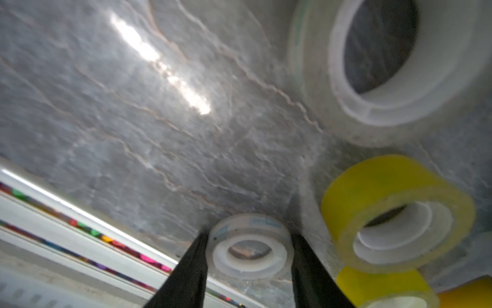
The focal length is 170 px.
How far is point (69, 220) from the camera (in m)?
0.097
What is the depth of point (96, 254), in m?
0.109
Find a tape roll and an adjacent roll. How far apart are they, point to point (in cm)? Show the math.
Tape roll: pixel (398, 216), depth ≈ 8.2 cm
Adjacent roll: pixel (400, 290), depth ≈ 8.8 cm
Gap across the image ≈ 3.8 cm
Depth gap = 8.8 - 8.2 = 0.6 cm
Distance = √(gap across the image² + depth gap²) = √(3.8² + 0.6²) = 3.8 cm
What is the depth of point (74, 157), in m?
0.070
